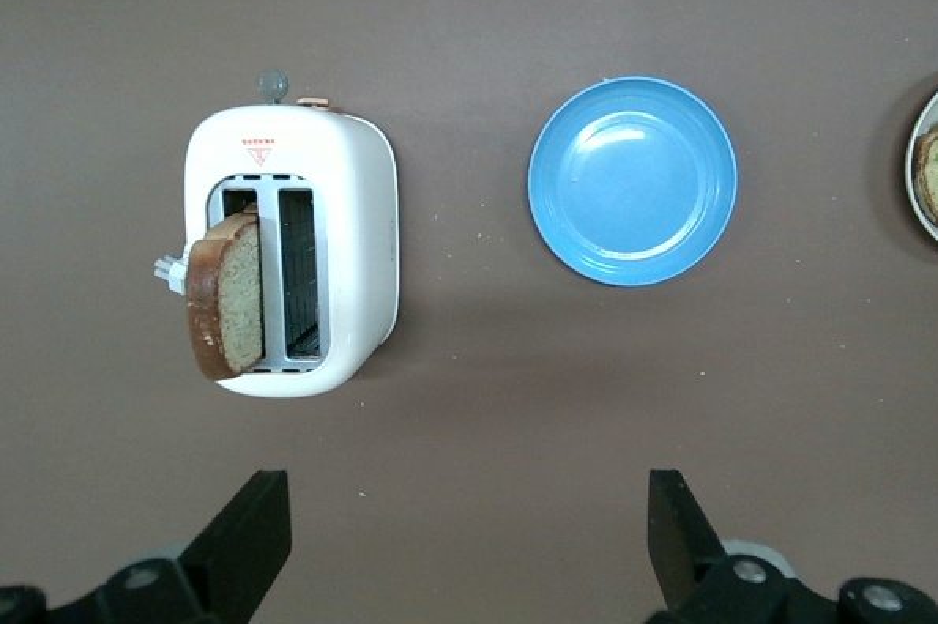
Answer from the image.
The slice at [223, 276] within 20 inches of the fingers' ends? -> yes
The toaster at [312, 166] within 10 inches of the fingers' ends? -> no
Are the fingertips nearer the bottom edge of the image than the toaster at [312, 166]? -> yes
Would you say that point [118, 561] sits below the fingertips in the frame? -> yes
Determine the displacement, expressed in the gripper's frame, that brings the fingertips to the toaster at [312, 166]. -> 5.2 inches to the left, then 3.9 inches up, then 11.3 inches forward
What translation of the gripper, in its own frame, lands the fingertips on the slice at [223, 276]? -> 6.9 inches to the left, then 1.1 inches up, then 9.0 inches forward
